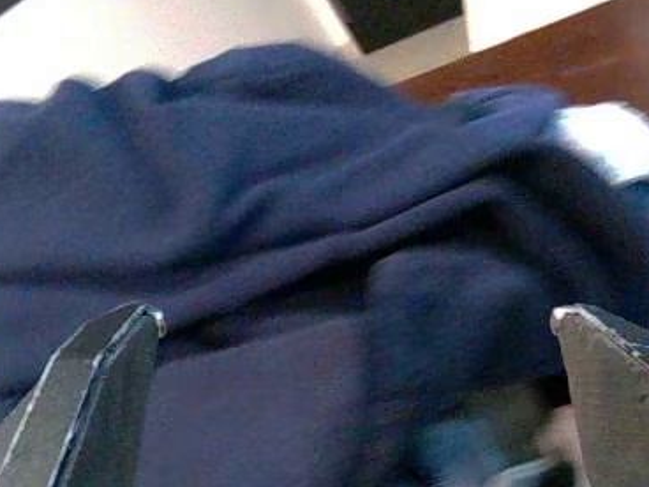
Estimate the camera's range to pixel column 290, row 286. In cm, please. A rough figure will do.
~19 cm
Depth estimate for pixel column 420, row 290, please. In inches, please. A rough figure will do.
~7 in
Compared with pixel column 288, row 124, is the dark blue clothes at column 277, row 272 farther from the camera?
no
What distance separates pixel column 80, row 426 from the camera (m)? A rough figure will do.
~0.08 m
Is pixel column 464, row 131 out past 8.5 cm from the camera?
yes
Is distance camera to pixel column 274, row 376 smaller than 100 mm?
no
